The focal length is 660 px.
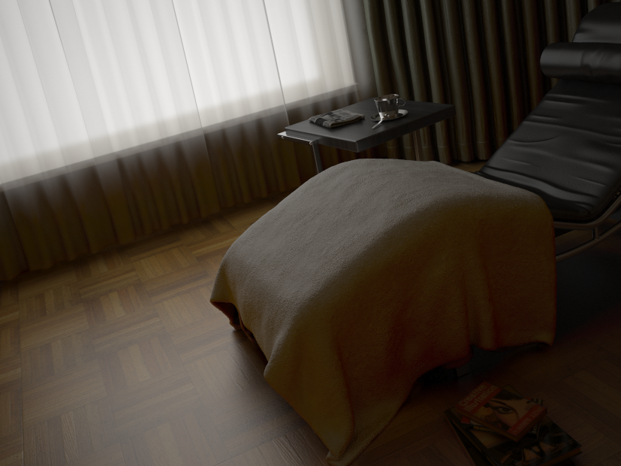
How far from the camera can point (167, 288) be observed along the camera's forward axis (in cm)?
279

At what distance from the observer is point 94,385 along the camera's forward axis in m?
2.20

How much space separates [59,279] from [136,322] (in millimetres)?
756

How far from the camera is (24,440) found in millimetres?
2002

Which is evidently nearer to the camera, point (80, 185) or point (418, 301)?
point (418, 301)

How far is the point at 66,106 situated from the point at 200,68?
0.66 m

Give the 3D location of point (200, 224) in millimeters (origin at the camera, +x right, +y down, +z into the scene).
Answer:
(-568, -45, 3430)

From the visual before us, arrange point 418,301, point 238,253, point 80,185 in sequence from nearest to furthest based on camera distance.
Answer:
point 418,301, point 238,253, point 80,185

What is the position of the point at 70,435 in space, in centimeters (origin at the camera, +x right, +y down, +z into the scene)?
(-71, 59, 198)

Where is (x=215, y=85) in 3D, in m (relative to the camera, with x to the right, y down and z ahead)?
(-0.47, -0.74, 3.27)

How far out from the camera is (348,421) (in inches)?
66.9

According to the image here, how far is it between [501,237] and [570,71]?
0.87 m

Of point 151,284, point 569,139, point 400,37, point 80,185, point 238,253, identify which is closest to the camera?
point 238,253

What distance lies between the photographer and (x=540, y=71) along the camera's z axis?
3.28m

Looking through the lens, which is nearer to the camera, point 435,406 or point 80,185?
point 435,406

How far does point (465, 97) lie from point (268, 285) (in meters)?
1.96

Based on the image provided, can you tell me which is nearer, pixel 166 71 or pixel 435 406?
pixel 435 406

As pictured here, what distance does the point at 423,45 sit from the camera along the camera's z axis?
3.39m

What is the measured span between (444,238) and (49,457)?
126cm

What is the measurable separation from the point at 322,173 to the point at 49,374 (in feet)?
3.86

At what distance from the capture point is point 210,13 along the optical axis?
3.14m

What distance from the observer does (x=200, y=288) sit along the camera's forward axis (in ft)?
8.95

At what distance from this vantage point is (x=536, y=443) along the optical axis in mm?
1566
